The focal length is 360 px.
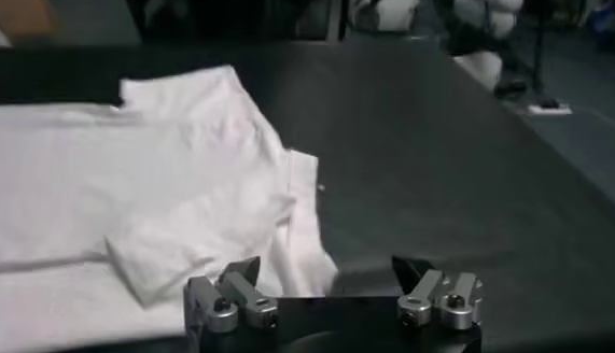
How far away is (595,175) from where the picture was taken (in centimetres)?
165.5

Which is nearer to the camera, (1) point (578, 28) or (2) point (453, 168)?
(2) point (453, 168)

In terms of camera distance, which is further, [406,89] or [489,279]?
[406,89]

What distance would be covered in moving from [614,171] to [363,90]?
1.811 meters

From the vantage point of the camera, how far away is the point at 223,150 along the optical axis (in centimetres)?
42.3

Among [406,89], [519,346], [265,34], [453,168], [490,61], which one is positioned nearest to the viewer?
[519,346]

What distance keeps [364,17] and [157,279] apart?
2.785 metres

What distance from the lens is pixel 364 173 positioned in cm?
40.4

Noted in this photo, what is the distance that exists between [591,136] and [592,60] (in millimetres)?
1109

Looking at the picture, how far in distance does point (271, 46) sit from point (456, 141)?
0.363 m

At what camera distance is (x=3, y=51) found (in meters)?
0.580

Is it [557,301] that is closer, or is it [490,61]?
[557,301]

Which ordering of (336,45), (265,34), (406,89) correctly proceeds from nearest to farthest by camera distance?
1. (406,89)
2. (336,45)
3. (265,34)

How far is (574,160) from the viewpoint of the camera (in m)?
1.729

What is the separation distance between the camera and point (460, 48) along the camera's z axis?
1978 mm

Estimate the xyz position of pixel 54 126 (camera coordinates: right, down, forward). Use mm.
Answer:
(-318, -63, 443)

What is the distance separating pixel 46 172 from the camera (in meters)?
0.383

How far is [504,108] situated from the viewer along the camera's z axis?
1.713 ft

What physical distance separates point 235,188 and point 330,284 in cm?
14.6

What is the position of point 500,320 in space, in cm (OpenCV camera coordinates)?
(15.7, 11.7, 28.4)

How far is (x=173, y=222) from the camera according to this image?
341 millimetres

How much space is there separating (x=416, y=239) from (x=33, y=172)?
0.409 metres

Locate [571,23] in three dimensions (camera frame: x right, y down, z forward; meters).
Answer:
(2.385, -1.385, 3.163)
